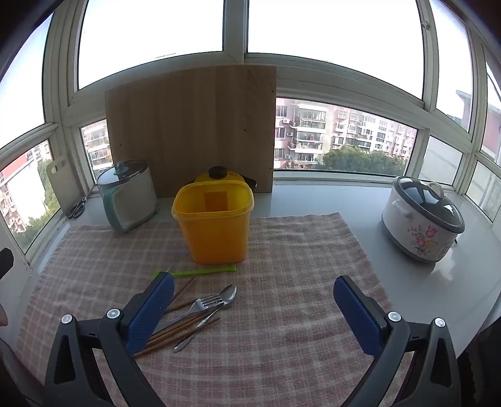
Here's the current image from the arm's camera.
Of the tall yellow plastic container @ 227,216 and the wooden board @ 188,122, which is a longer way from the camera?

the wooden board

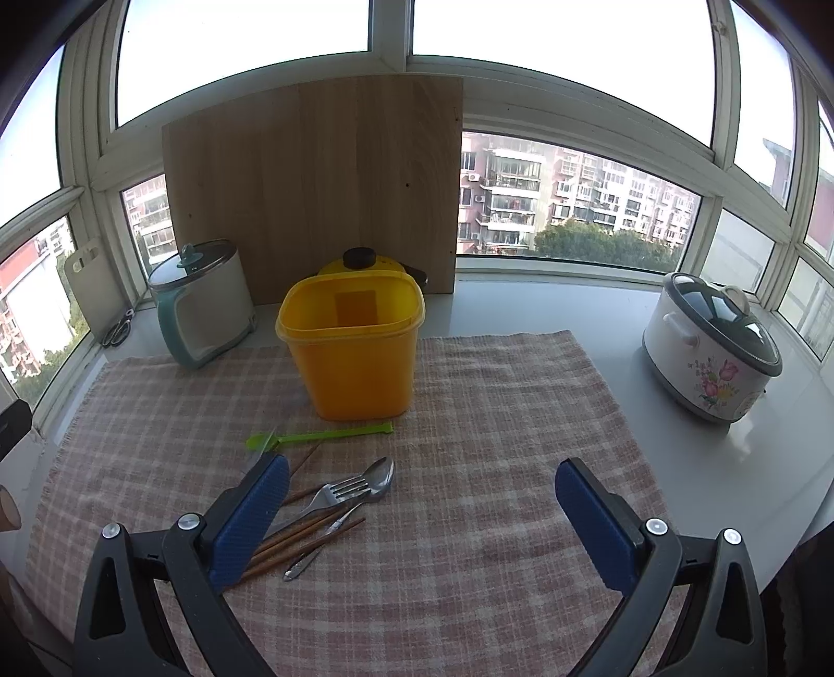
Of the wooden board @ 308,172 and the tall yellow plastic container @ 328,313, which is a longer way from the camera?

the wooden board

